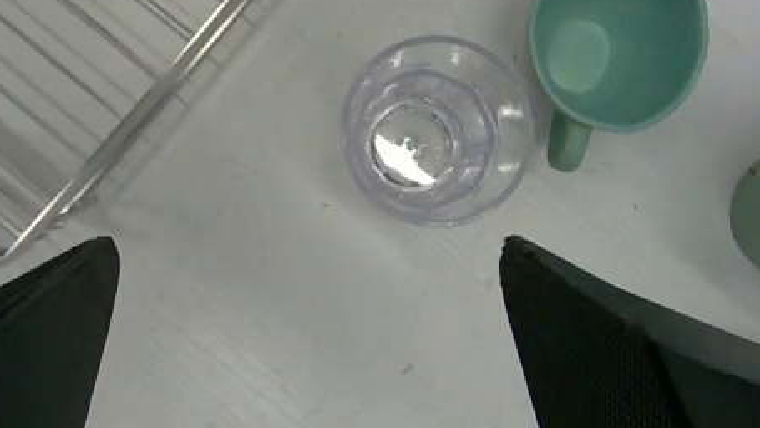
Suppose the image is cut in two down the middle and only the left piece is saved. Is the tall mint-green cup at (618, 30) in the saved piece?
no

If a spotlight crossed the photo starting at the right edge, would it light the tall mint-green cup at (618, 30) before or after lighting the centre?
before

